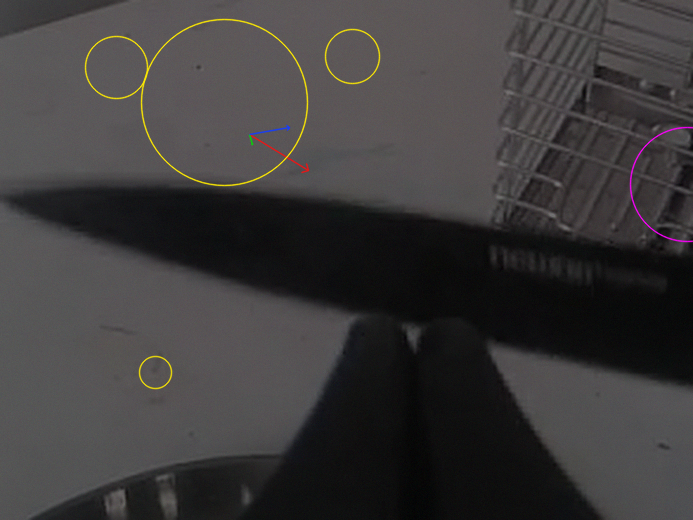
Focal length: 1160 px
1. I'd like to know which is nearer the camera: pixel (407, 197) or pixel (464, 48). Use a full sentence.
Of pixel (407, 197) and pixel (464, 48), the one in front from the camera's view is pixel (407, 197).
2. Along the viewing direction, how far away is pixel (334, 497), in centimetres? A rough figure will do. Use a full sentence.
Pixel (334, 497) appears at a camera distance of 9 cm.
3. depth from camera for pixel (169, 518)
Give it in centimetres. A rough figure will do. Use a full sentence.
The distance between the camera and pixel (169, 518) comes out to 42 cm.
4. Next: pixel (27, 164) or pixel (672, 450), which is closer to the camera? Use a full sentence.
In the comparison between pixel (27, 164) and pixel (672, 450), the closer to the camera is pixel (672, 450).
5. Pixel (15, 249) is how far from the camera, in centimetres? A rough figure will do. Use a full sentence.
The estimated depth of pixel (15, 249) from the camera is 53 cm.
